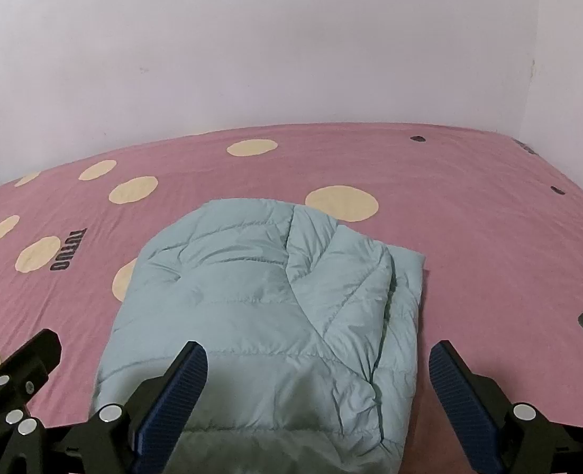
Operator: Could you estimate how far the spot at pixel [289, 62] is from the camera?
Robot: 64.8 centimeters.
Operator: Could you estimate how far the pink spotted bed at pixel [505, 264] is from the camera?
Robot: 34.4 centimeters.
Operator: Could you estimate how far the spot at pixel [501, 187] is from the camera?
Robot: 51.3 centimeters.
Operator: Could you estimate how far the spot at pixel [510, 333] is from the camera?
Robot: 26.2 centimeters.
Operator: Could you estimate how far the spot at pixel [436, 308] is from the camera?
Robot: 30.0 centimeters.
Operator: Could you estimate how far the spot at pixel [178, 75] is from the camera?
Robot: 65.0 centimeters.
